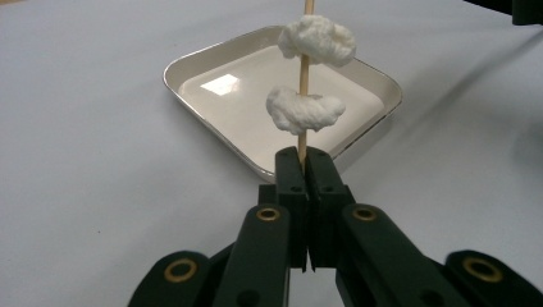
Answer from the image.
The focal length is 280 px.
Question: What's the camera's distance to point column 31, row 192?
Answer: around 159 millimetres

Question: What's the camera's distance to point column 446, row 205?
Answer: around 176 millimetres

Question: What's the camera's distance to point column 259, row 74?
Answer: around 249 millimetres

